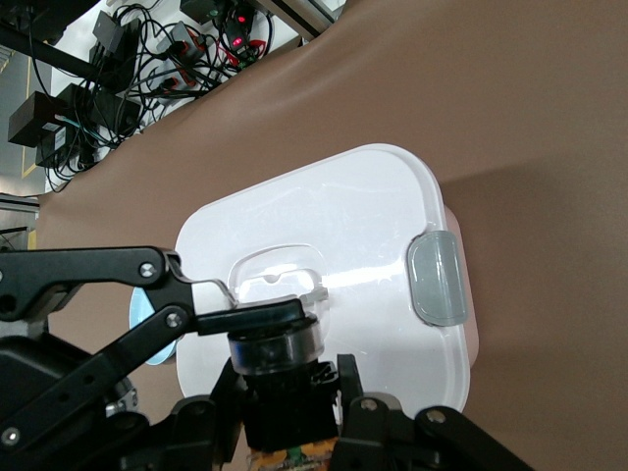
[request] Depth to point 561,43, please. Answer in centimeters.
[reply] ~36.6 centimeters
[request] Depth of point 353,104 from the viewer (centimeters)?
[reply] ~50.4 centimeters
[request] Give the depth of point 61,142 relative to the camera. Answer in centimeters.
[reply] ~103.0 centimeters
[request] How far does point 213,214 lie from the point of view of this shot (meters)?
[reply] ~0.408 meters
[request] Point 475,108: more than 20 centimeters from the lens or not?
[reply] yes
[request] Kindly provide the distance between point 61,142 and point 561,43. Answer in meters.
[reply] ~1.151 meters
